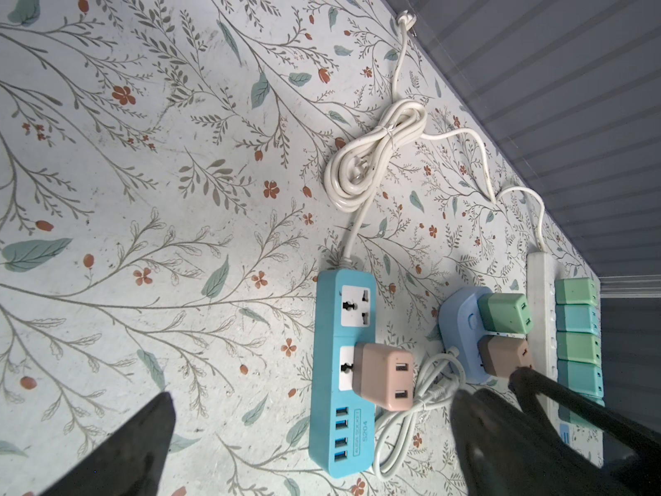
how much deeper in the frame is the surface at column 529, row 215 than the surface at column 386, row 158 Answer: 10.1 in
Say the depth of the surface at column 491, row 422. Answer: 3.1 in
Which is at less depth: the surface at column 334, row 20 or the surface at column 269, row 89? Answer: the surface at column 269, row 89
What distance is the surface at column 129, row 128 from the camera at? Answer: 7.8 in
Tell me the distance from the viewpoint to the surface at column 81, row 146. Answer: 7.1 in
